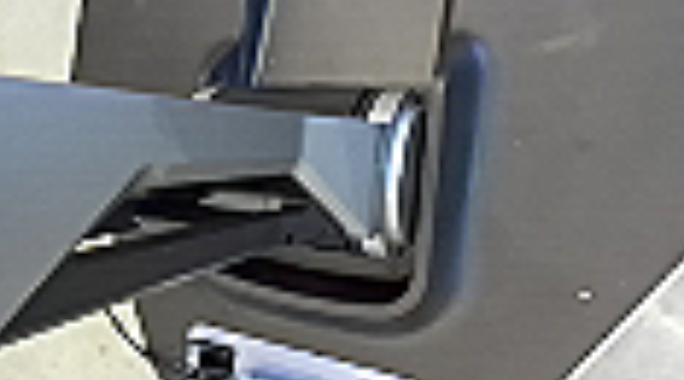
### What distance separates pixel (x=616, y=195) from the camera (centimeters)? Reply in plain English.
In camera coordinates, pixel (x=616, y=195) has a depth of 36.0 cm.

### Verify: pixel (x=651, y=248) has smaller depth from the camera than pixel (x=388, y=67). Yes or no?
yes

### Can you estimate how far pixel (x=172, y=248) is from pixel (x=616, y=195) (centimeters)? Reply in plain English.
The 3D distance between pixel (x=616, y=195) and pixel (x=172, y=248) comes to 29.3 cm.

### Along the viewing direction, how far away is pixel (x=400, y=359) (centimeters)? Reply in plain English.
Along the camera's viewing axis, pixel (x=400, y=359) is 40.8 cm out.

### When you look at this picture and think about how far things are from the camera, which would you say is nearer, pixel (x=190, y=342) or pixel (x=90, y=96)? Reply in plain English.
Comparing pixel (x=190, y=342) and pixel (x=90, y=96), the smaller distance from the camera belongs to pixel (x=90, y=96).

